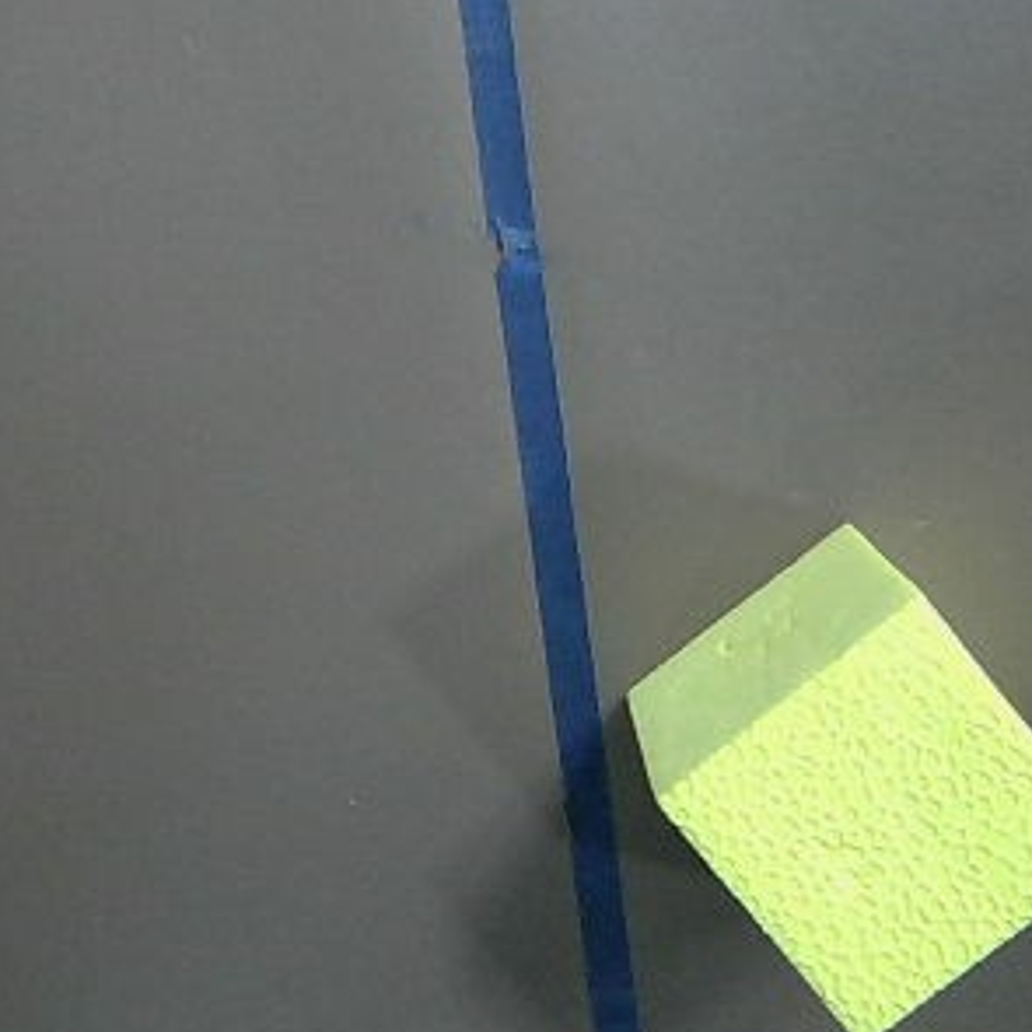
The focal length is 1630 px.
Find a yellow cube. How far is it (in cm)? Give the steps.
Position in the image: (834, 750)
Edge pixels: (724, 618), (993, 945)
Apparent size = sqrt((993 - 724)^2 + (945 - 618)^2) = 423 px
True size ≈ 7.9 cm
Distance from the camera = focal length * true size / apparent size = 1630 * 7.9 / 423 = 30.4 cm
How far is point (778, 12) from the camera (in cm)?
33.1
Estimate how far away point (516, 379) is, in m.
0.34
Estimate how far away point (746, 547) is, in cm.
34.2
